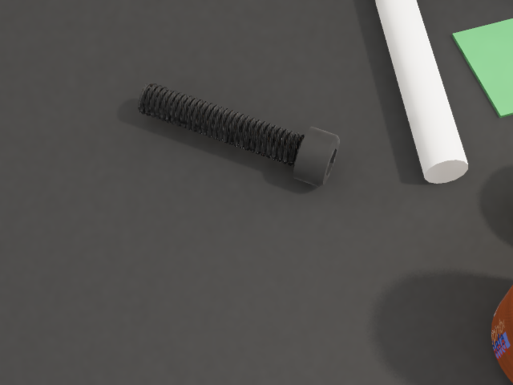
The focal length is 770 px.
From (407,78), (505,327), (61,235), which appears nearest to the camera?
(505,327)

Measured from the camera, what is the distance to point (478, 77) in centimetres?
48.2

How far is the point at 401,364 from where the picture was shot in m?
0.392

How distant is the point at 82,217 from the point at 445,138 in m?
0.209

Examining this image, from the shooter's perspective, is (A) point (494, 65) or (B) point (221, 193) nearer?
(B) point (221, 193)

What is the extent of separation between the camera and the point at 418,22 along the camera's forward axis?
476 mm

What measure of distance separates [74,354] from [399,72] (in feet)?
0.814

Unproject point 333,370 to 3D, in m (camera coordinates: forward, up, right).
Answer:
(0.390, -0.090, 0.039)

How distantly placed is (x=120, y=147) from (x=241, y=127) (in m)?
0.076

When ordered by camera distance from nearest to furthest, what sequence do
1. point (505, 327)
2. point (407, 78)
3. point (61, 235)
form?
point (505, 327)
point (61, 235)
point (407, 78)

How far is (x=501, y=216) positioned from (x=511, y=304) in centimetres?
8.4

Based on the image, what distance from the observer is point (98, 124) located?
0.467 metres

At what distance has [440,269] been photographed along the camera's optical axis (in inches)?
16.47

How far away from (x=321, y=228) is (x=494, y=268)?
0.096 meters

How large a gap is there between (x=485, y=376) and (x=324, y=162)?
0.453 ft

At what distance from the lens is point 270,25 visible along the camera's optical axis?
507 millimetres

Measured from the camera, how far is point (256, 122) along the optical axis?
44.1 cm

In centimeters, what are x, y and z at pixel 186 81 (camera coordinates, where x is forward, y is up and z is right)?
(48.4, 7.0, -4.4)

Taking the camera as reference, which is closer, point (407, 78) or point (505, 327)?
point (505, 327)

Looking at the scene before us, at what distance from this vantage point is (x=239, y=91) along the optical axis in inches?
18.88

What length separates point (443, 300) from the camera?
40.9 cm

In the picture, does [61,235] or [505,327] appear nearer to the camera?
[505,327]

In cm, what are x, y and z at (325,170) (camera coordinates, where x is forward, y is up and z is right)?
(42.3, 1.2, 3.8)
